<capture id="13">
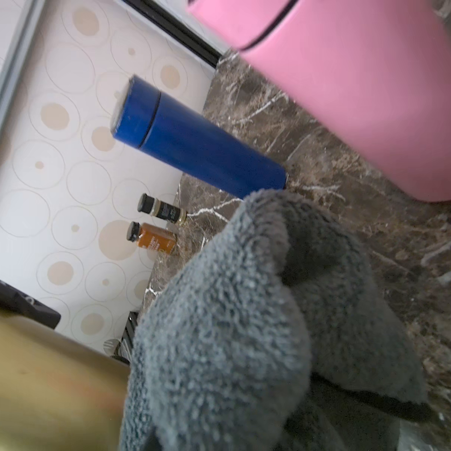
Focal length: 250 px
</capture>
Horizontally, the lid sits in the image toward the left.
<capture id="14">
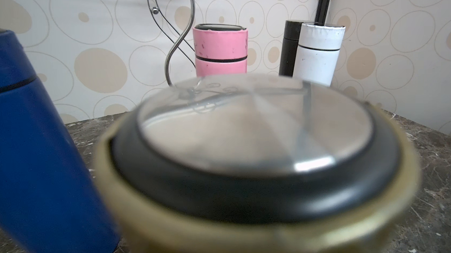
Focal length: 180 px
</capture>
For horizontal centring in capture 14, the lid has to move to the left.
